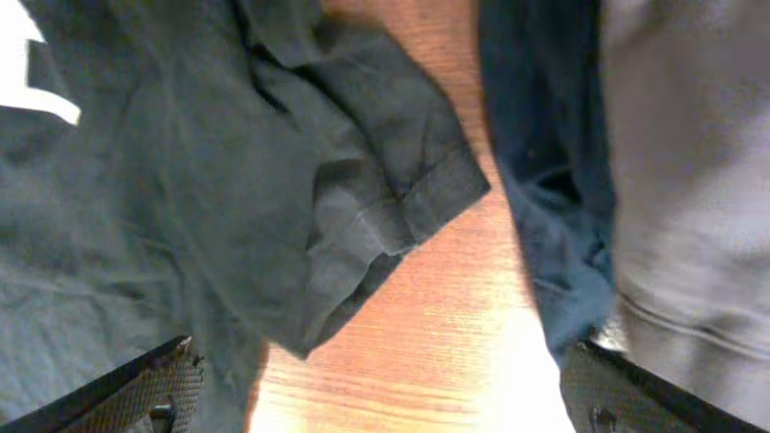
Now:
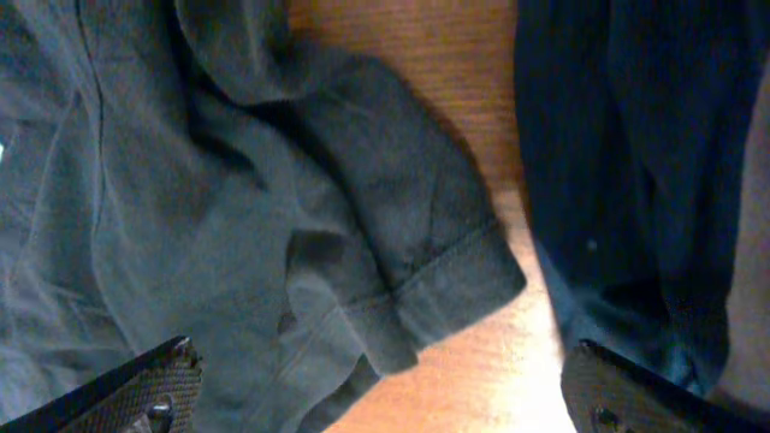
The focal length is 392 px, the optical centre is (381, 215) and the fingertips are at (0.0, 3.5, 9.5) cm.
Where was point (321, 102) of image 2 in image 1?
[342, 66]
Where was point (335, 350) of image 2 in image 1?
[351, 259]
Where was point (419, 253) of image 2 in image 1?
[415, 173]
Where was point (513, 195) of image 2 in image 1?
[480, 130]
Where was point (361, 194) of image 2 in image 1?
[372, 133]
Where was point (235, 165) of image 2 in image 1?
[281, 112]
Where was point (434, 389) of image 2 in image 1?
[427, 286]
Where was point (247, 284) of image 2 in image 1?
[284, 207]
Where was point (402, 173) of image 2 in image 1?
[402, 116]
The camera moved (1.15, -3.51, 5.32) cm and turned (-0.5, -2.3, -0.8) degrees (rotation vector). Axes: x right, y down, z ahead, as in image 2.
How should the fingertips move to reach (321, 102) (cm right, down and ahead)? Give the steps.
Same point in image 1: (342, 66)
Lens distortion: small
With the camera's turn undone = (342, 66) rotated by (0.5, 2.3, 0.8) degrees = (360, 62)
Disparity in y = 62 - 102 = -40 px
Pixels from centre = 62 - 215 = -153 px
Depth = (focal length × move down - pixels from centre × move ahead) / disparity = (392 × (-3.51) - (-153) × 5.32) / (-40) = (-1375.92 - (-813.96)) / (-40) = -561.96 / (-40) = 14.0 cm
Right of the camera = (x - centre x) × depth / focal length = (321 - 381) × 14.0 / 392 = -2.1 cm
Down from the camera = (y - centre y) × depth / focal length = (102 - 215) × 14.0 / 392 = -4.0 cm
Offset = (right, down, depth) - fingertips = (-2.1, -4.0, 14.0) - (0.0, 3.5, 9.5) = (-2.1, -7.5, 4.5) cm
Would closing now pinch that exact spot? no
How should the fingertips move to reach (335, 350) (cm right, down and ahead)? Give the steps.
Same point in image 1: (351, 259)
Lens distortion: small
With the camera's turn undone = (351, 259) rotated by (0.5, 2.3, 0.8) degrees = (366, 255)
Disparity in y = 255 - 350 = -95 px
Pixels from centre = 255 - 215 = 40 px
Depth = (focal length × move down - pixels from centre × move ahead) / disparity = (392 × (-3.51) - 40 × 5.32) / (-95) = (-1375.92 - 212.8) / (-95) = -1588.72 / (-95) = 16.7 cm
Right of the camera = (x - centre x) × depth / focal length = (335 - 381) × 16.7 / 392 = -2.0 cm
Down from the camera = (y - centre y) × depth / focal length = (350 - 215) × 16.7 / 392 = 5.8 cm
Offset = (right, down, depth) - fingertips = (-2.0, 5.8, 16.7) - (0.0, 3.5, 9.5) = (-2.0, 2.3, 7.2) cm
Would closing now pinch that exact spot? no
